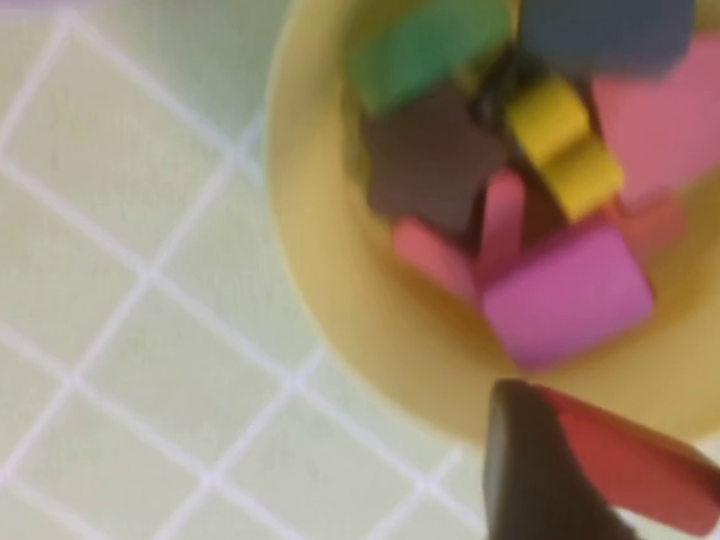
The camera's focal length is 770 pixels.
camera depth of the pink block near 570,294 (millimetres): 182
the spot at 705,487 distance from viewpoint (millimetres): 123
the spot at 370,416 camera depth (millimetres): 218
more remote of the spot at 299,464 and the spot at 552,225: spot at 299,464
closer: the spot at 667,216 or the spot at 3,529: spot at 667,216
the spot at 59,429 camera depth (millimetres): 228
